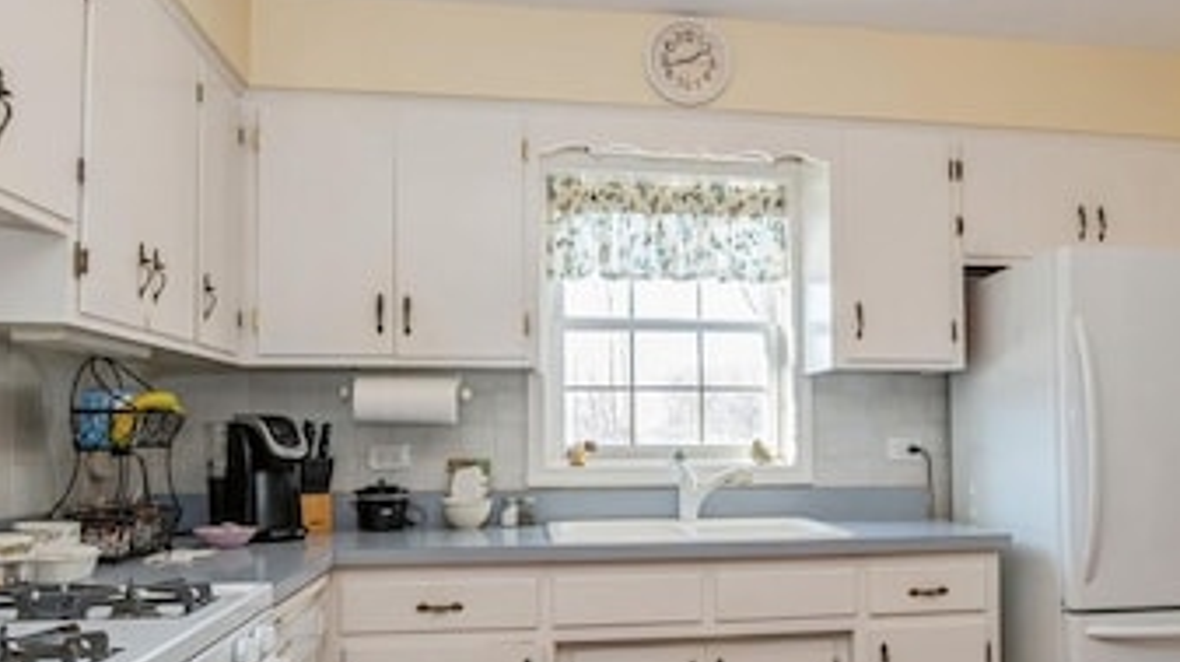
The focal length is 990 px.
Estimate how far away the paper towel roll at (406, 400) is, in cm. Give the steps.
Edge pixels: (350, 399), (462, 401)
Physical span ≈ 32.7 cm
Apparent span = √((462 - 350)² + (401 - 399)²) = 112 px
Distance = focal length · physical span / apparent span = 990 · 32.7 / 112 = 289.0 cm
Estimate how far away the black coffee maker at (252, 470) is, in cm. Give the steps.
Edge pixels: (259, 415), (260, 539)
Physical span ≈ 33.3 cm
Apparent span = √((260 - 259)² + (539 - 415)²) = 124 px
Distance = focal length · physical span / apparent span = 990 · 33.3 / 124 = 265.9 cm
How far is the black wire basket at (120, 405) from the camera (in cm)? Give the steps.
Edge pixels: (69, 410), (186, 411)
Physical span ≈ 25.8 cm
Apparent span = √((186 - 69)² + (411 - 410)²) = 117 px
Distance = focal length · physical span / apparent span = 990 · 25.8 / 117 = 218.3 cm
